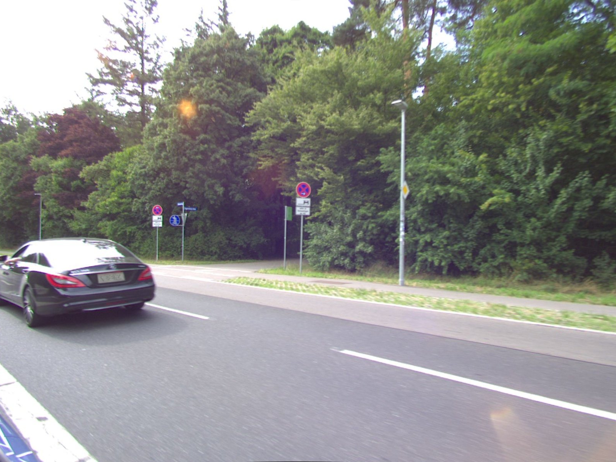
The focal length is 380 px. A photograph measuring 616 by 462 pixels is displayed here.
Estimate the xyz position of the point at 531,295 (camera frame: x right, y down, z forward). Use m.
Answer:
(5.59, 1.56, 9.76)

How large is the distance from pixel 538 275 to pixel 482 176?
11.9 feet

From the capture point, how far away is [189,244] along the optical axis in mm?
25829

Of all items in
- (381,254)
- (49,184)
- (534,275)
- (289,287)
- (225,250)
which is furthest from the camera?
(49,184)

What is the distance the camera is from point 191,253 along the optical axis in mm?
25515

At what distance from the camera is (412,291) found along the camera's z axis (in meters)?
10.8

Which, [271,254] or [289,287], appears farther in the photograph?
[271,254]

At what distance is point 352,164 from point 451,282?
7896 millimetres

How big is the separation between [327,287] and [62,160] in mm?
39020

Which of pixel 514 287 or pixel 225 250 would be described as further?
pixel 225 250

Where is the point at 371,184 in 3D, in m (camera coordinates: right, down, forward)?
(3.26, -2.35, 19.93)

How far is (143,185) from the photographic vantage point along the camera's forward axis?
24136mm

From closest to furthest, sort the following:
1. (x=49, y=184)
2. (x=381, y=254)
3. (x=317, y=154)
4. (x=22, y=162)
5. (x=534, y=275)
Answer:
(x=534, y=275), (x=381, y=254), (x=317, y=154), (x=49, y=184), (x=22, y=162)

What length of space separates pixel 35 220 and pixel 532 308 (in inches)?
1784

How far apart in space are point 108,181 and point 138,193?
7.53 meters

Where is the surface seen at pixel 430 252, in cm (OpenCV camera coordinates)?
(416, 71, 1322)

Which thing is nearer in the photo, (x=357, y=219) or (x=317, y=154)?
(x=357, y=219)

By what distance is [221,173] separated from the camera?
77.1 feet

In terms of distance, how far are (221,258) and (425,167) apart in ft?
53.5

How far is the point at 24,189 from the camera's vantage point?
37167 millimetres

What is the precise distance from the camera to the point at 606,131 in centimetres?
1112

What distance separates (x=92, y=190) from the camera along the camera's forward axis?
32.4 meters

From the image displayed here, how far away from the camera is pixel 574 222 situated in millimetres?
11453
